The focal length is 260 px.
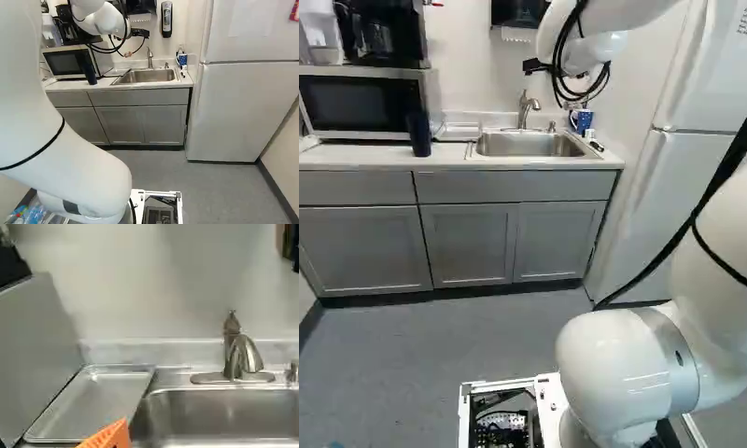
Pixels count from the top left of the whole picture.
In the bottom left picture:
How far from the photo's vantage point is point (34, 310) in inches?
27.23

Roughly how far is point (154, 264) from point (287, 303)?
384 mm

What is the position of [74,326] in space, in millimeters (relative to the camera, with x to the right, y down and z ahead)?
(-213, -25, 900)

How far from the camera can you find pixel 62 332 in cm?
78.9

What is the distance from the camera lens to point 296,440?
0.645 meters

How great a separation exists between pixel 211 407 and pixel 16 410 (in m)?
0.441

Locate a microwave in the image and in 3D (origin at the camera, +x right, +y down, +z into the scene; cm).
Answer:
(11, 343), at (-26.1, 2.0, 62.1)

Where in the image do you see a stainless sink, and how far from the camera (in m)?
(292, 420), 0.646 m

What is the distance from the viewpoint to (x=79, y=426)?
676 millimetres

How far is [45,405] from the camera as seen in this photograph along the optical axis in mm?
707

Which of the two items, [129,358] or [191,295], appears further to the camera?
[129,358]

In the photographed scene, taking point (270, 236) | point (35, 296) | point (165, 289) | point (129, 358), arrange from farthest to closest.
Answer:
point (129, 358) → point (165, 289) → point (35, 296) → point (270, 236)

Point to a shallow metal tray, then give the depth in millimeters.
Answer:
(88,404), 748 millimeters

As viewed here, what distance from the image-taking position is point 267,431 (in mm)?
683

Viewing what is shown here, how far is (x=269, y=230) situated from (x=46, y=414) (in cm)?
70.3

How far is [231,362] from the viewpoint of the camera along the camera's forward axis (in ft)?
2.215

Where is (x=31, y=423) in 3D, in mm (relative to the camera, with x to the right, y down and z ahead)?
(-251, 196, 660)

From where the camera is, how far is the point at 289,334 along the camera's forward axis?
72.4 centimetres

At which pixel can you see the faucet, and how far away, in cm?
(245,354), 49.6 cm

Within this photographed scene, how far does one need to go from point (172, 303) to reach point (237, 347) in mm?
262

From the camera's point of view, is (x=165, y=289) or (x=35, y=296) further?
(x=165, y=289)
